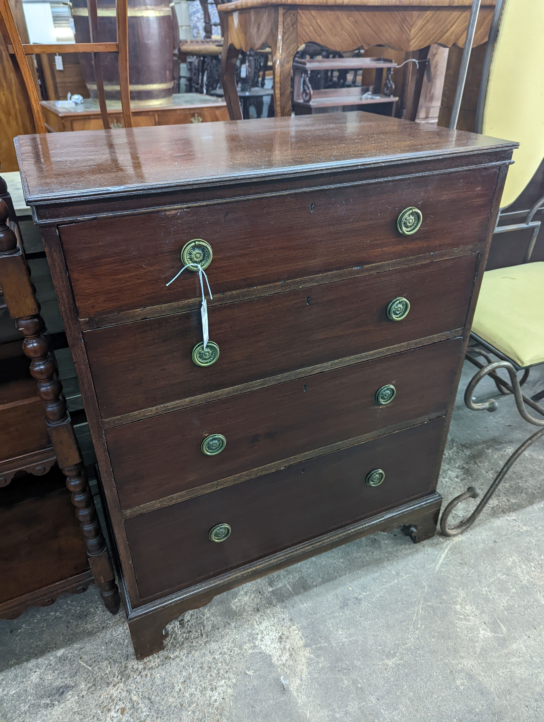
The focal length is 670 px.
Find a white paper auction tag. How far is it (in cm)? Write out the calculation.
Pixel: (204, 297)
Endpoints: (191, 263), (205, 349)
Span in the image = √((205 − 191)² + (349 − 263)²) = 87 px
Physical span ≈ 15.6 cm
Depth = focal length × physical span / span in the image = 670 × 15.6 / 87 = 120.1 cm
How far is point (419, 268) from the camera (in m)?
1.389
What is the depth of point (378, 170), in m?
1.235
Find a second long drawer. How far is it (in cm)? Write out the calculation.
Pixel: (274, 333)
Endpoints: (92, 377), (471, 287)
Span in the image = √((471 − 92)² + (377 − 287)²) = 390 px
Physical span ≈ 76.5 cm
Depth = focal length × physical span / span in the image = 670 × 76.5 / 390 = 131.4 cm
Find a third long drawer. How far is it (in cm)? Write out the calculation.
Pixel: (276, 422)
Endpoints: (115, 471), (456, 367)
Span in the image = √((456 − 115)² + (471 − 367)²) = 357 px
Physical span ≈ 76.5 cm
Depth = focal length × physical span / span in the image = 670 × 76.5 / 357 = 143.6 cm
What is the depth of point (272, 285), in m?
1.252
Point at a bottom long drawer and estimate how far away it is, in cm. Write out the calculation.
Pixel: (279, 508)
Endpoints: (134, 564), (439, 450)
Span in the image = √((439 − 134)² + (564 − 450)²) = 326 px
Physical span ≈ 76.8 cm
Depth = focal length × physical span / span in the image = 670 × 76.8 / 326 = 157.8 cm
